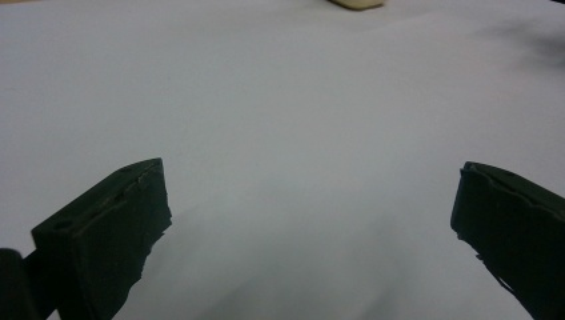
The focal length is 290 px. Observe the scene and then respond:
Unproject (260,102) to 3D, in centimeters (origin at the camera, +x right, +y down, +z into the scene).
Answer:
(-1.7, -4.4, 22.0)

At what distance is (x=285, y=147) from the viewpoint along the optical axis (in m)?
0.188

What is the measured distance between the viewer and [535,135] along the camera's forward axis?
22.0 centimetres

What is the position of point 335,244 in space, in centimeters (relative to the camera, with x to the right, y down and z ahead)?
(2.6, 4.2, 14.3)

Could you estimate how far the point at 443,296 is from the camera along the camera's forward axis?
12.9 cm

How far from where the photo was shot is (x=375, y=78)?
26.1 centimetres

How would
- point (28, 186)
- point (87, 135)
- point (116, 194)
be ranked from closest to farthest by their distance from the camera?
point (116, 194) < point (28, 186) < point (87, 135)

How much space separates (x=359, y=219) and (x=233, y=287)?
7.2 cm

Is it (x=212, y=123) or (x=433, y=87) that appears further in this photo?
(x=433, y=87)

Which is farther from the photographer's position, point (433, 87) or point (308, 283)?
point (433, 87)

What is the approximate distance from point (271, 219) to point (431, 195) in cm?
9.6

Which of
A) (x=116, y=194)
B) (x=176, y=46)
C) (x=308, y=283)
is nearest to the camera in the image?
(x=116, y=194)

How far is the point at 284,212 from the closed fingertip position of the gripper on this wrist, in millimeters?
45

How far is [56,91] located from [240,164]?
15.2 centimetres

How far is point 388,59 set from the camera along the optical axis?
0.289 m

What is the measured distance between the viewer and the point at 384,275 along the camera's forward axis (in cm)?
13.4

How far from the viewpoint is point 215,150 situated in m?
0.181

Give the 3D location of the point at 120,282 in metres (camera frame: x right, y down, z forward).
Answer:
(-0.038, 0.028, 0.066)

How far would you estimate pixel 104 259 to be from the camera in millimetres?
62

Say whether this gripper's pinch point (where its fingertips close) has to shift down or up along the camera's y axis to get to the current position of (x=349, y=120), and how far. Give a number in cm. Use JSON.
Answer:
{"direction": "up", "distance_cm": 3.7}

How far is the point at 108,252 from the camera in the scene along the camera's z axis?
2.47 inches

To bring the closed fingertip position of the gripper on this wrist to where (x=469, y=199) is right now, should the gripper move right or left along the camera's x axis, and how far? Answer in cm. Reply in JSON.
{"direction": "right", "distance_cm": 4.3}

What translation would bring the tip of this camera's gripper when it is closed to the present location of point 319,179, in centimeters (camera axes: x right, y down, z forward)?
(1.2, 0.4, 5.8)

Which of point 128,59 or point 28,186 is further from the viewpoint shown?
point 128,59

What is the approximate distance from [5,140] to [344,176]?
20.3 centimetres

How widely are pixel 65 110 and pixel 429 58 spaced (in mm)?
327

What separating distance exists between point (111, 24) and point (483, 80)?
373 millimetres
